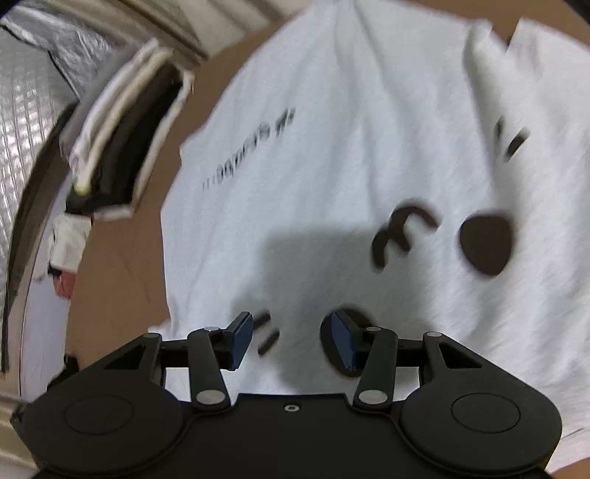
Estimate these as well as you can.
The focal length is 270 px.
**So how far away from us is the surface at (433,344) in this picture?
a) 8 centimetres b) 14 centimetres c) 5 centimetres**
a)

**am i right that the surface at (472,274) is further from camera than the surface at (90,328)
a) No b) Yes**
a)

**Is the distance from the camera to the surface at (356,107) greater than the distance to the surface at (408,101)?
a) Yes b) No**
a)

